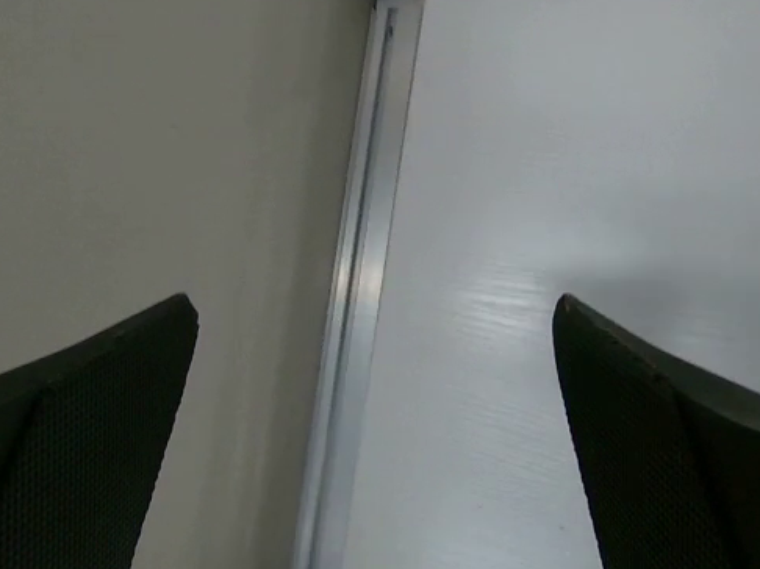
[INFO] the metal rail at (366, 243) forward offset from the jaw tips along the gripper's axis: 21.6 centimetres.
[INFO] left or right from the gripper to the metal rail at (366, 243): Left.
